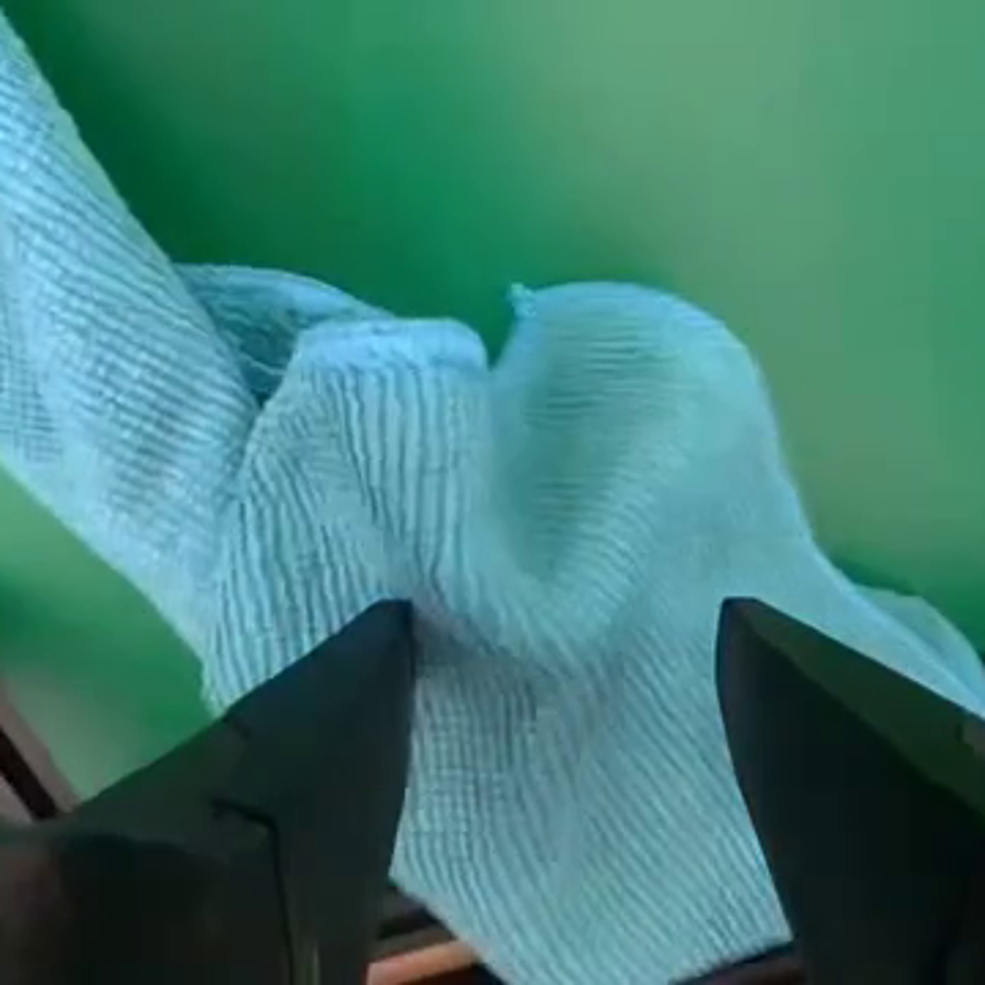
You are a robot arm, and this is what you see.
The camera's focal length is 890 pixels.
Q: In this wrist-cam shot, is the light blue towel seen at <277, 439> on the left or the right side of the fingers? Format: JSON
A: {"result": "left"}
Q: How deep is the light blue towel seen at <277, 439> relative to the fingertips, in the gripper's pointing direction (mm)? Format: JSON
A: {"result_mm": 15}
